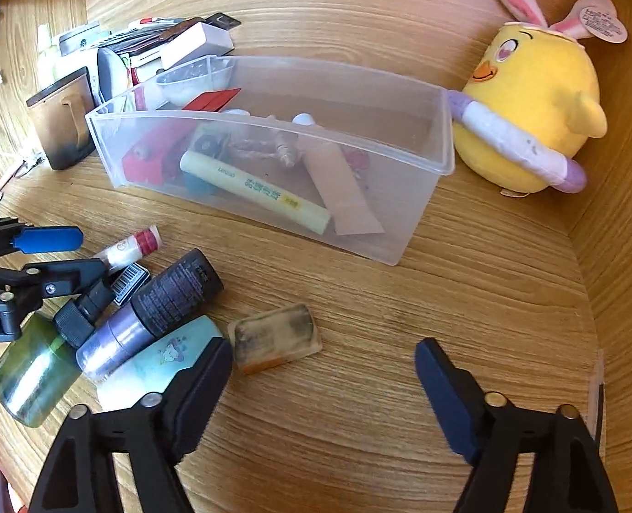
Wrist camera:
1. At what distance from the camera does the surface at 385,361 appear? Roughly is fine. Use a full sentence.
Looking through the camera, the surface at 385,361 is about 125 millimeters away.
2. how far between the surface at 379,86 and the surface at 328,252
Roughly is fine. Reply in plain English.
Straight-line distance, the surface at 379,86 to the surface at 328,252: 166 millimeters.
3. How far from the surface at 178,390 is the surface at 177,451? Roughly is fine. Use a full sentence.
The surface at 177,451 and the surface at 178,390 sit about 21 millimeters from each other.
